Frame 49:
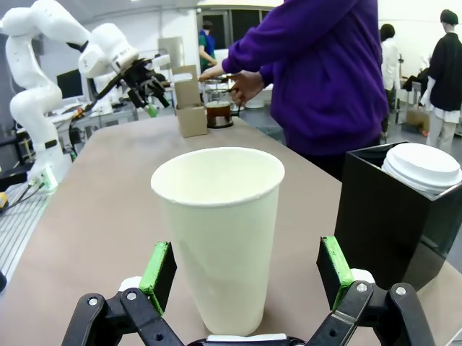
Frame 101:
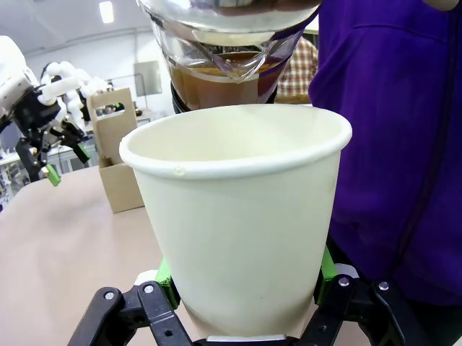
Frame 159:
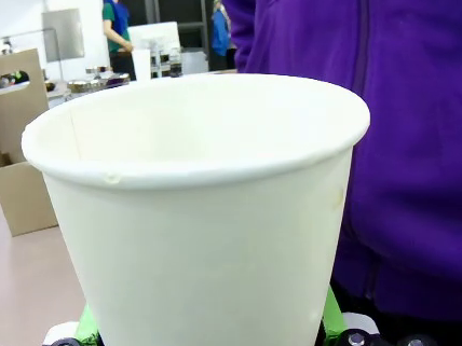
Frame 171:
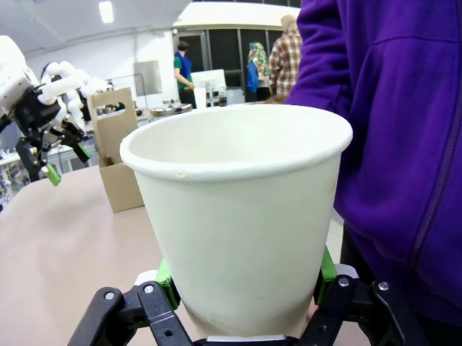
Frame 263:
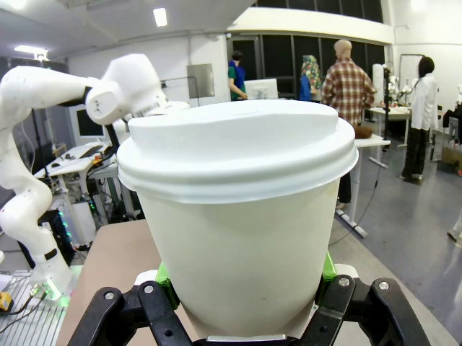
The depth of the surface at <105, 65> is 5336 mm.
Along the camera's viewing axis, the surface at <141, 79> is 485 mm out.
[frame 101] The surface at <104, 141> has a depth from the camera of 501 mm.
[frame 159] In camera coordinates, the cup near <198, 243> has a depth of 69 mm.
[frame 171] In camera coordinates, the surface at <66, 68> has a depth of 1644 mm.
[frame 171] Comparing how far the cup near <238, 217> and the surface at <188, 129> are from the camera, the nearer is the cup near <238, 217>.
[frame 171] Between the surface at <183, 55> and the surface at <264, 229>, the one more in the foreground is the surface at <264, 229>.
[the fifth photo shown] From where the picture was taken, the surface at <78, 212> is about 2182 mm away.
